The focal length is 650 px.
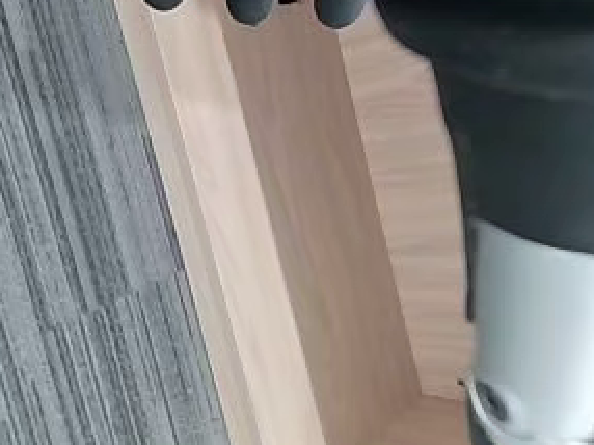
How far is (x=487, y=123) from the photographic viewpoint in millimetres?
70

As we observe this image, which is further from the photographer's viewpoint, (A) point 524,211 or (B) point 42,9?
(B) point 42,9

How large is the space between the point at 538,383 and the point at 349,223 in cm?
85.0

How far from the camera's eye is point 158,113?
2.471 ft

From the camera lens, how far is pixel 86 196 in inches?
28.07

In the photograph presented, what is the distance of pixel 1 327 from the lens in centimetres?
63.4

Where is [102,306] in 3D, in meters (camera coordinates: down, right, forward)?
(0.096, -0.221, 0.727)

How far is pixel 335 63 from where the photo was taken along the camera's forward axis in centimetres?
92.7

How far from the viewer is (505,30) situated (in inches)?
2.39

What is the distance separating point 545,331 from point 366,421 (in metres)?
0.896

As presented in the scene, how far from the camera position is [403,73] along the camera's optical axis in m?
0.878

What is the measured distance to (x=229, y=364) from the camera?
809 millimetres

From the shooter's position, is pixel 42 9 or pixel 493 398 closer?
pixel 493 398

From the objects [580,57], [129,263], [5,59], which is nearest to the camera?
[580,57]

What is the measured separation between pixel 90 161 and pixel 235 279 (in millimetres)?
227

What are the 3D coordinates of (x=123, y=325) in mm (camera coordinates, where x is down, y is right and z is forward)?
(120, -201, 746)

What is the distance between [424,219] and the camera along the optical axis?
36.80 inches

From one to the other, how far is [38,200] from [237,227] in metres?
0.246

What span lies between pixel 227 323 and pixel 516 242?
28.67 inches

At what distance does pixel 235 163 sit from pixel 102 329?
0.255 m

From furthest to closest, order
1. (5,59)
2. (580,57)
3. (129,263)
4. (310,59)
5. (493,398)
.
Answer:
(310,59) → (129,263) → (5,59) → (493,398) → (580,57)

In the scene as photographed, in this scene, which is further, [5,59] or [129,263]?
[129,263]

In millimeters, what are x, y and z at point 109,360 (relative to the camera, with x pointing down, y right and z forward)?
(157, -214, 730)
